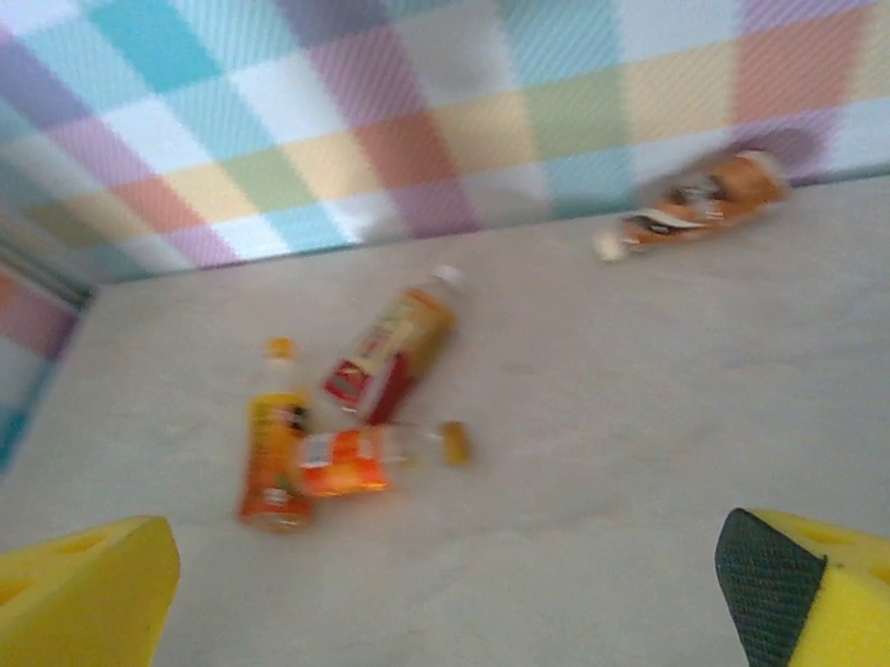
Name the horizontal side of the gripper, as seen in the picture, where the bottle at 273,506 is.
Left
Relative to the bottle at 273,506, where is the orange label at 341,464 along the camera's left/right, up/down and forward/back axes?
Right by 6.1 centimetres / up by 3.8 centimetres / back by 0.3 centimetres
